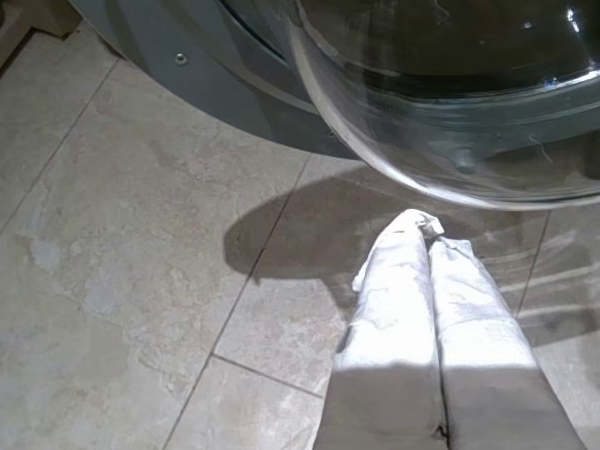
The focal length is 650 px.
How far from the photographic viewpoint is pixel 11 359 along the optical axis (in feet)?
2.709

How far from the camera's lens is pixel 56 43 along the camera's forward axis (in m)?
1.059

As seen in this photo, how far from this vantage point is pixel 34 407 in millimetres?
794

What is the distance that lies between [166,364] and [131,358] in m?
0.044

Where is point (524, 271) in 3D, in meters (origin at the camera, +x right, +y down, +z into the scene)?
(0.292, 0.060, 0.819)

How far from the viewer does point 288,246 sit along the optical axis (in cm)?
86.6

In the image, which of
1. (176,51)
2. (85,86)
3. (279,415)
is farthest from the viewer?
(85,86)

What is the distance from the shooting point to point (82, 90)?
1.015 meters

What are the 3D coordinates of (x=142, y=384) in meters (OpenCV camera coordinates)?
(-0.188, 0.194, 0.795)

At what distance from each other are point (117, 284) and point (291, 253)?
22.6cm

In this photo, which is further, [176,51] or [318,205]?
[318,205]

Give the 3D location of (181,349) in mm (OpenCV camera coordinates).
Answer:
(-144, 155, 811)

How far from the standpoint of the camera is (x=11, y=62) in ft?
3.437

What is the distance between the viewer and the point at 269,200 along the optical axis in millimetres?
900

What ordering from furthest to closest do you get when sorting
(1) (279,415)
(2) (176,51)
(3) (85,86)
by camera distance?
(3) (85,86) → (1) (279,415) → (2) (176,51)

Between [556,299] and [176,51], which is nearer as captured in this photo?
[176,51]

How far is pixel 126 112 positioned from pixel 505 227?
22.21 inches

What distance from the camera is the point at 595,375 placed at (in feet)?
2.451

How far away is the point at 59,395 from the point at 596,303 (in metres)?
0.673

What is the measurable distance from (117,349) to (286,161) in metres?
0.337

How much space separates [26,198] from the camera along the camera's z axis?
93.4cm

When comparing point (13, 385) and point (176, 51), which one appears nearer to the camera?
point (176, 51)

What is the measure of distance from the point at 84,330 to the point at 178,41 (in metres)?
0.535
